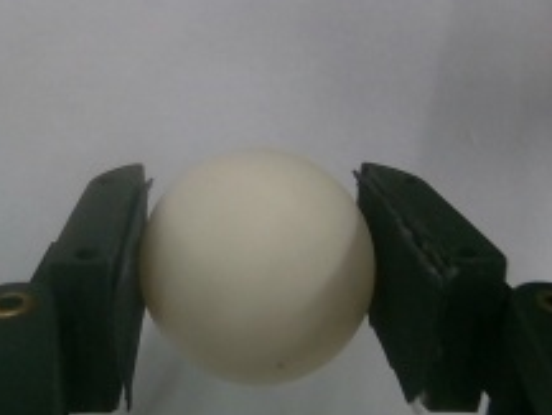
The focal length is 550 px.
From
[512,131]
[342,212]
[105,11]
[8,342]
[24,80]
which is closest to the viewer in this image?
[8,342]

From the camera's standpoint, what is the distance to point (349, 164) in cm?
19.1

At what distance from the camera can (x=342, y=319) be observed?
0.076 meters

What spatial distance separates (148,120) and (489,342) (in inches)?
5.18

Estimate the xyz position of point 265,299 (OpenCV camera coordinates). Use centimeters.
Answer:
(-0.2, 1.1, 7.0)

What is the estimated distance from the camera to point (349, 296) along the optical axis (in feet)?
0.252

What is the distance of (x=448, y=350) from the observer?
0.236ft

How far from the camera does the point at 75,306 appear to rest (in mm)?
66

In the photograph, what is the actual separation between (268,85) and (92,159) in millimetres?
72

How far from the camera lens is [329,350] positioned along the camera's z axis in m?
0.077

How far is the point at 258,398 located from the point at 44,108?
0.108m

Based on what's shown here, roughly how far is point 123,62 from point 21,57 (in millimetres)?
35

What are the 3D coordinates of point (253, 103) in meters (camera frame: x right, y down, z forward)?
(-0.008, -0.037, 0.194)

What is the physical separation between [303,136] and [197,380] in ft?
0.299

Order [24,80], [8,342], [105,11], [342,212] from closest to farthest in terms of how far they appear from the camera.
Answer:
[8,342] → [342,212] → [24,80] → [105,11]

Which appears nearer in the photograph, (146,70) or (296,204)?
(296,204)

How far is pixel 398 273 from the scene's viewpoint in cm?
7.9

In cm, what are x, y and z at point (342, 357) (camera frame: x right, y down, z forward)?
(1.7, 3.9, 15.2)

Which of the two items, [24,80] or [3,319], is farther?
[24,80]

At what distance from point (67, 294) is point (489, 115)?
7.79 inches

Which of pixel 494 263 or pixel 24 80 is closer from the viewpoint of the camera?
pixel 494 263

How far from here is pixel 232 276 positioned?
7.0 centimetres

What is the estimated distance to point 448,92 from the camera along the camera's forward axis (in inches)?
8.91
